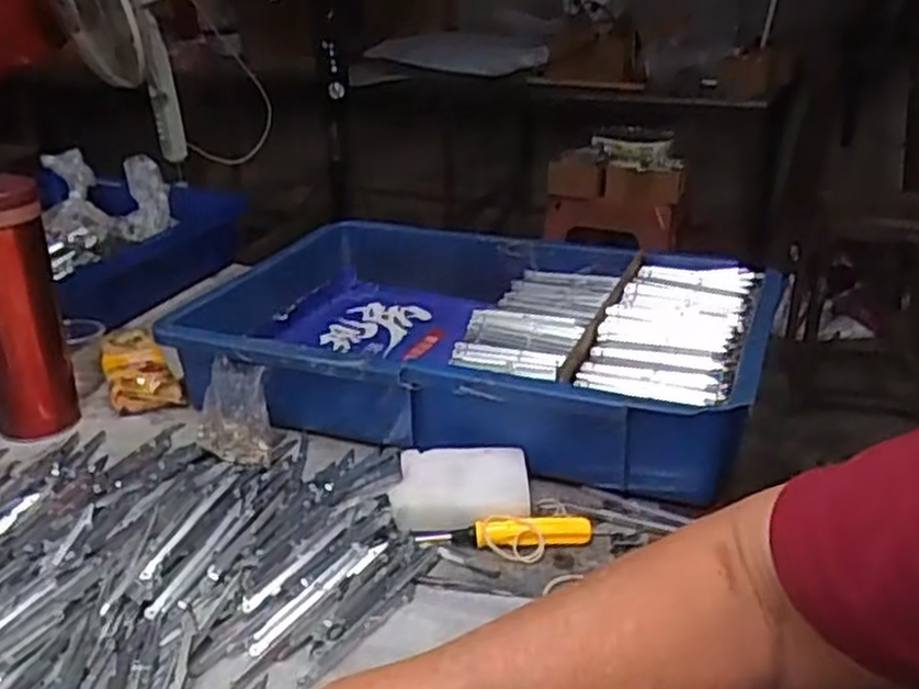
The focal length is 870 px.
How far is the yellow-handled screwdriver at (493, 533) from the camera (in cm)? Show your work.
Opposite edges: (414, 537), (593, 530)
Physical size across the line of sight ≈ 10.9 cm
Size in the image = √((593 − 414)² + (537 − 530)²) = 179 px
Distance = focal length × physical size / size in the image = 870 × 10.9 / 179 = 53.0 cm
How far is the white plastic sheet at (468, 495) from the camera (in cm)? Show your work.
Opposite edges: (388, 493), (529, 486)
Physical size across the line of sight ≈ 9.1 cm
Size in the image = √((529 − 388)² + (493 − 486)²) = 141 px
Distance = focal length × physical size / size in the image = 870 × 9.1 / 141 = 56.1 cm
